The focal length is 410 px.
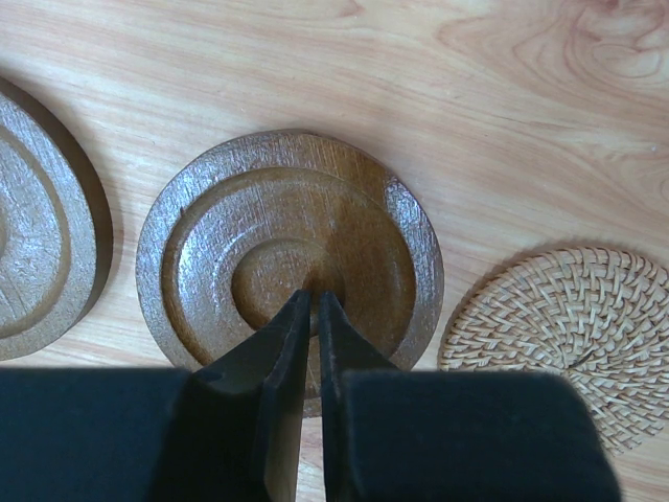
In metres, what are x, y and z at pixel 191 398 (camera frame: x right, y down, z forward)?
(-0.014, 0.015, 0.039)

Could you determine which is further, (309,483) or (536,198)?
(309,483)

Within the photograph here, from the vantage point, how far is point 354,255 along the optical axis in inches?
5.59

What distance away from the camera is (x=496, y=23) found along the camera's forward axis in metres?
0.125

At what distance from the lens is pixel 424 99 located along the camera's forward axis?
0.132m

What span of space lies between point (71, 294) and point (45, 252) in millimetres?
17

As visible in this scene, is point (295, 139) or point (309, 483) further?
point (309, 483)

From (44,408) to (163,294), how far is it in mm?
121

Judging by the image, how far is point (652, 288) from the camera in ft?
0.489

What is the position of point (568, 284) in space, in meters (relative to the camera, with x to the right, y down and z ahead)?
(0.088, 0.014, 0.150)

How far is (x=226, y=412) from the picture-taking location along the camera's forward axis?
4.6 cm

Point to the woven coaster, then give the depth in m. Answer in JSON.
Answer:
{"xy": [564, 335], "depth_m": 0.158}

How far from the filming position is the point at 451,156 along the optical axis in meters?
0.138

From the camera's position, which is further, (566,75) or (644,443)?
(644,443)

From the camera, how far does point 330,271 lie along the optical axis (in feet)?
0.474

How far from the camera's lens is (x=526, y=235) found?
0.480 ft

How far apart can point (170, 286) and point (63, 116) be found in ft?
0.222

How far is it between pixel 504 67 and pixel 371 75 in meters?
0.042
